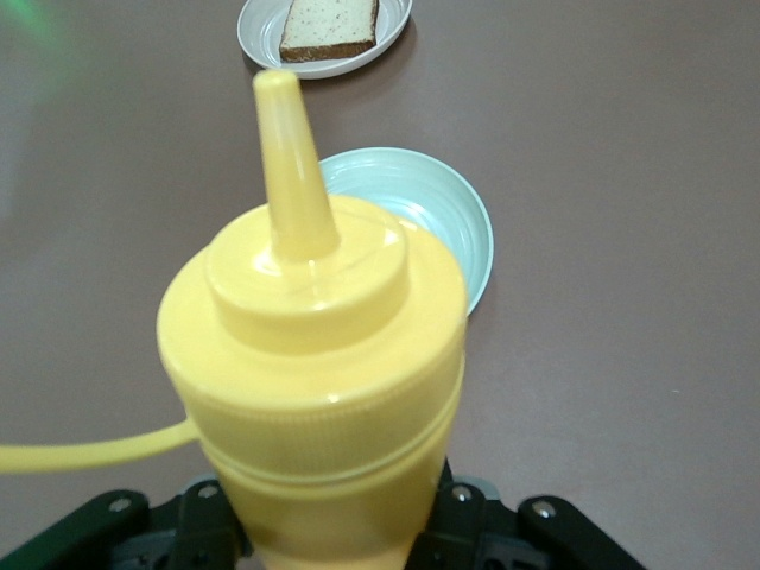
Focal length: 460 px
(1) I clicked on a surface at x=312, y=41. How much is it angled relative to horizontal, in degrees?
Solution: 0
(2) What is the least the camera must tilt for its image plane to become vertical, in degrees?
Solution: 63
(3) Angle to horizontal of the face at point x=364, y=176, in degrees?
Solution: 23
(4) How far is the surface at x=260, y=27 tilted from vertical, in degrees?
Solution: 70
